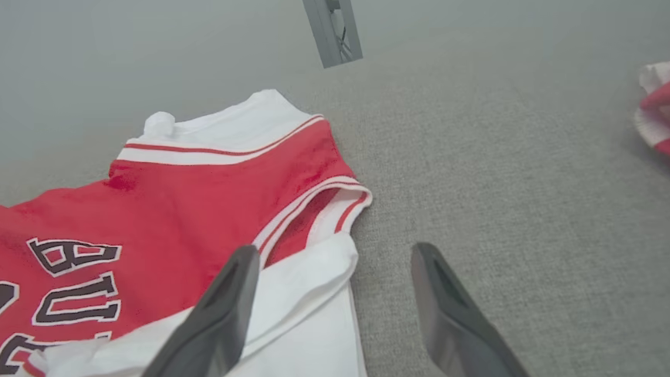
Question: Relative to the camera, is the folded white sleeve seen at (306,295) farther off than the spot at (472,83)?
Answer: No

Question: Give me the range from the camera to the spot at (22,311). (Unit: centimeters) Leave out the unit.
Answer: 19.7

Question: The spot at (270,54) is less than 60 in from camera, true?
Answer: Yes

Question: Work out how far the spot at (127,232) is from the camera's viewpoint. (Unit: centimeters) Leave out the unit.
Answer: 22.5

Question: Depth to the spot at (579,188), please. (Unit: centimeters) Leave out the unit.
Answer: 16.9

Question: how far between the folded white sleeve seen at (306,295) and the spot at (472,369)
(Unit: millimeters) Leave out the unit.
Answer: 84

